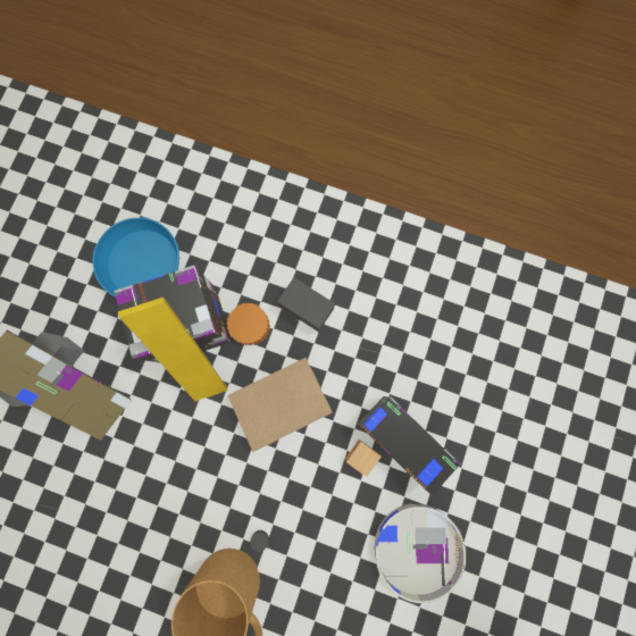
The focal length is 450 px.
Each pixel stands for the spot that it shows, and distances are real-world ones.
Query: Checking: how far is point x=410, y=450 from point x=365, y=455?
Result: About 64 mm
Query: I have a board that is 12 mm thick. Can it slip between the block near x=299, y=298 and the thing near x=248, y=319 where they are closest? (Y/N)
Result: Y
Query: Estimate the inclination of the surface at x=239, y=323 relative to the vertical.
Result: About 90 degrees
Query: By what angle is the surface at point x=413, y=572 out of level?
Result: About 0 degrees
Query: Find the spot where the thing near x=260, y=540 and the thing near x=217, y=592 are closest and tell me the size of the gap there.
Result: About 13 mm
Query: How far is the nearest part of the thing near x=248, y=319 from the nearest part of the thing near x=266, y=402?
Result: About 50 mm
